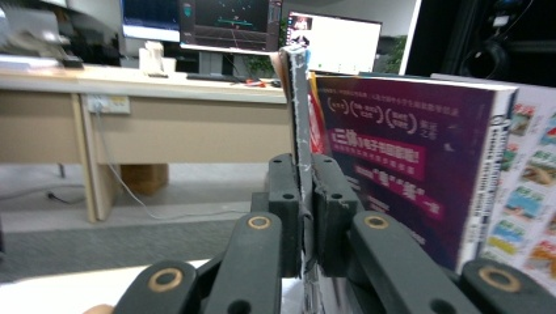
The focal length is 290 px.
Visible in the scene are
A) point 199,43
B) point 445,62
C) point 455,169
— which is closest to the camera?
point 455,169

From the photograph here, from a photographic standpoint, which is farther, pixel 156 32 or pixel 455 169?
pixel 156 32

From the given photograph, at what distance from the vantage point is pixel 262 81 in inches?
67.42

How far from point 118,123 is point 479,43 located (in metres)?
1.639

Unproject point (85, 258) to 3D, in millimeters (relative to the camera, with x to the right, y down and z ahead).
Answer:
(-835, 442, 1230)

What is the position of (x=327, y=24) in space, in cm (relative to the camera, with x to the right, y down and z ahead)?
(31.6, -84.9, 180.0)

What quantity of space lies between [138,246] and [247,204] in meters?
0.687

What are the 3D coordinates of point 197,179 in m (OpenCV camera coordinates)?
(-0.586, 0.165, 2.081)

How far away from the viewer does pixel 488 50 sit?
3.731ft

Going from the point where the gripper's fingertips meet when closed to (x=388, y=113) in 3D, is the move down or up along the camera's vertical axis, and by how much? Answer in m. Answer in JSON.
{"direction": "up", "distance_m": 0.038}

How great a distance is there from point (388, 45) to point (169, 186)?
4.300 metres

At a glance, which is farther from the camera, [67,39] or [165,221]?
[67,39]

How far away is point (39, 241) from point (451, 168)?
1684 mm

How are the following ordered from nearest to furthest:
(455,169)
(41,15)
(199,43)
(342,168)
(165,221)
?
(455,169) → (342,168) → (165,221) → (199,43) → (41,15)

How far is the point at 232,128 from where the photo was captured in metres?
1.504

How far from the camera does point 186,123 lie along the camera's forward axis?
1428mm

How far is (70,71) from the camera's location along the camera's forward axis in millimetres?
1355

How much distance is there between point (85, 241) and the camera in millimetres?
1327

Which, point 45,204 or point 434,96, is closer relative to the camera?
point 434,96

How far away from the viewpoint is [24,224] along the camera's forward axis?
1.393m

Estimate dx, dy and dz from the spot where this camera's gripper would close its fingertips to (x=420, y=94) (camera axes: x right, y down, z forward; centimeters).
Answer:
(7.3, -4.4, 5.0)

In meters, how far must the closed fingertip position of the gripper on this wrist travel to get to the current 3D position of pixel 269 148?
1.500

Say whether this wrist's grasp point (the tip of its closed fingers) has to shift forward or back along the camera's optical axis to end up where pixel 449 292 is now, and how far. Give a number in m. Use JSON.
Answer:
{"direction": "back", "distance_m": 0.064}

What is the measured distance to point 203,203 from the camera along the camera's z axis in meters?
1.779

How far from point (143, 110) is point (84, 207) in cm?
71.2

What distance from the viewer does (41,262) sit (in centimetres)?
118.0

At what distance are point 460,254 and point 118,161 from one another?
1.549 metres
